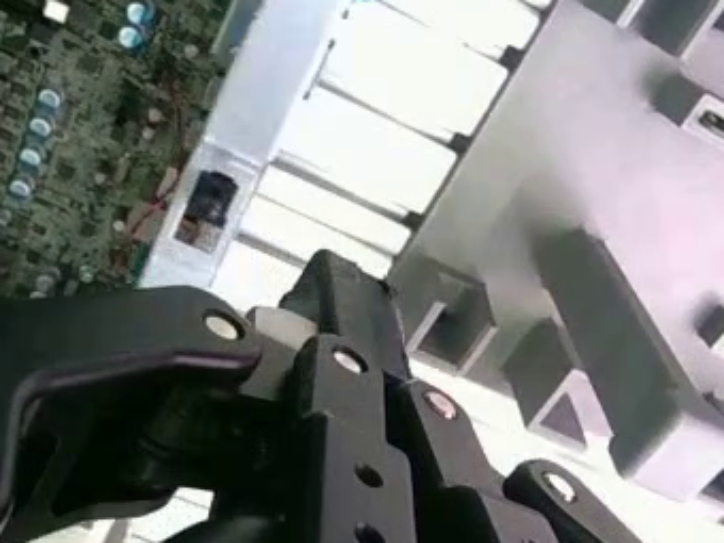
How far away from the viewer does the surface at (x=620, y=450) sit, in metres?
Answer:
Approximately 0.275 metres
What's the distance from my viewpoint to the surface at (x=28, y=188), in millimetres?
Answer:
Approximately 341 millimetres
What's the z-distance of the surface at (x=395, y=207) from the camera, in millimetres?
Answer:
Approximately 382 millimetres
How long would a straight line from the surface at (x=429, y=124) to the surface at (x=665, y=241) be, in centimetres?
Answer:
Approximately 11.8 centimetres
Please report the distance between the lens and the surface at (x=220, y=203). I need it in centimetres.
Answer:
Approximately 19.5 centimetres
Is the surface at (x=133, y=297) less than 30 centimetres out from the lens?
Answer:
Yep
